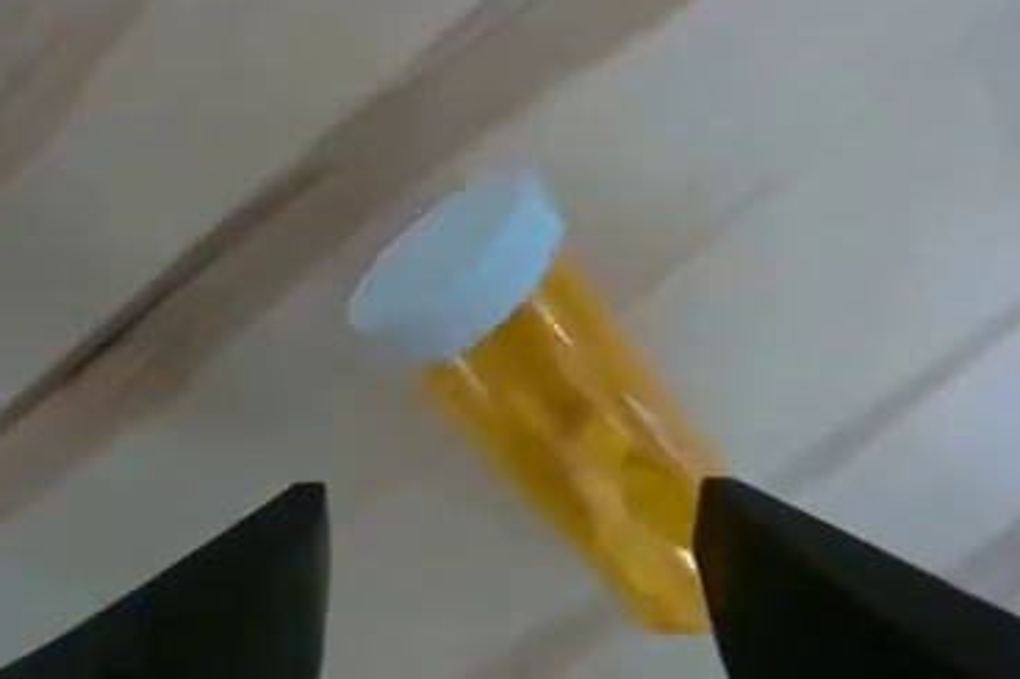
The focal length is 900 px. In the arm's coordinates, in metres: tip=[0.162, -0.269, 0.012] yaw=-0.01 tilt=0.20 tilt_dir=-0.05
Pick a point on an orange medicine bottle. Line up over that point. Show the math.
Orange medicine bottle: pixel (583, 439)
Spot straight below the gripper: (480, 463)
Gap right in the image ≈ 0.011 m
Gap up in the image ≈ 0.006 m
Image right, in the arm's axes = (cos(yaw), sin(yaw)) = (cos(-0.01), sin(-0.01)) = (1.000, -0.010)
Image up, in the arm's axes = (-sin(yaw), cos(yaw)) = (0.010, 1.000)
Move = gap right · image right + gap up · image up = 0.011 · (1.000, -0.010) + 0.006 · (0.010, 1.000) = (0.011, 0.006) m
Goal = tip + move = (0.162, -0.269) + (0.011, 0.006) = (0.173, -0.263) m
Length of the move = √(0.011² + 0.006²) = 0.013 m
Lined up already (within 0.02 m)? 0.013 < 0.02, so yes
